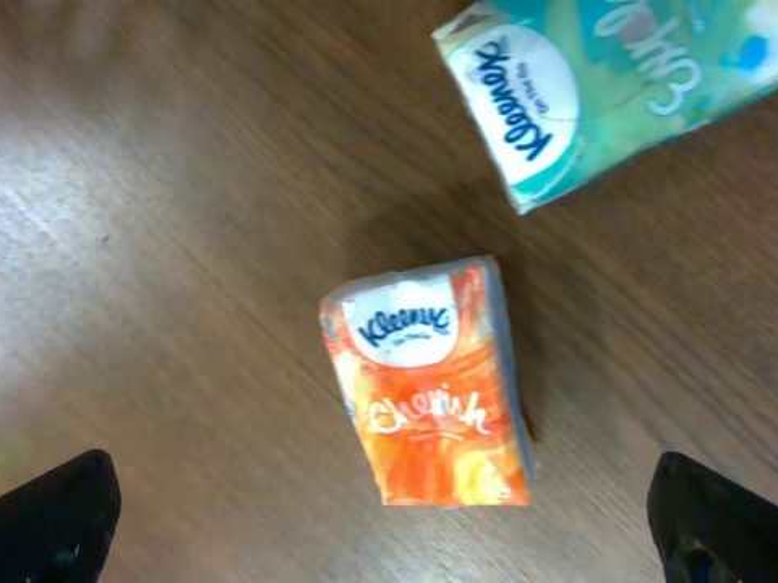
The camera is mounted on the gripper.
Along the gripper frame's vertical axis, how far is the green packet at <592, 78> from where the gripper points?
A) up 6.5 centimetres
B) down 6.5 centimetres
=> A
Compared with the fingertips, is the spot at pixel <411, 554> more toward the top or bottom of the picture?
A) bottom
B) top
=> A
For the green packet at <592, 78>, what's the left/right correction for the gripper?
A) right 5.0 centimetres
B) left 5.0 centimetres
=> A
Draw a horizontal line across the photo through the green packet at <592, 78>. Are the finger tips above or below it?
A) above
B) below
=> B
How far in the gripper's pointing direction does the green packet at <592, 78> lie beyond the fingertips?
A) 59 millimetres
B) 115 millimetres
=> A
